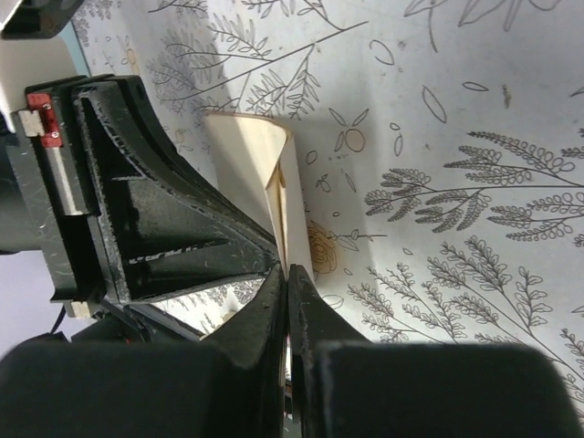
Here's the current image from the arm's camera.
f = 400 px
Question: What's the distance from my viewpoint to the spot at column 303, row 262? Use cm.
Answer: Roughly 18 cm.

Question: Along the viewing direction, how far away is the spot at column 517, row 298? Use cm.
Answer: Roughly 13 cm.

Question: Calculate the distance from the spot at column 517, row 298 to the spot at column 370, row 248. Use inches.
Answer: Roughly 2 in.

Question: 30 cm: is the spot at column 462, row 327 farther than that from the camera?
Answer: No.

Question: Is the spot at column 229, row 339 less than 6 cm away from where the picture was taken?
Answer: No.

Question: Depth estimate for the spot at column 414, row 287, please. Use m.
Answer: Roughly 0.16 m.

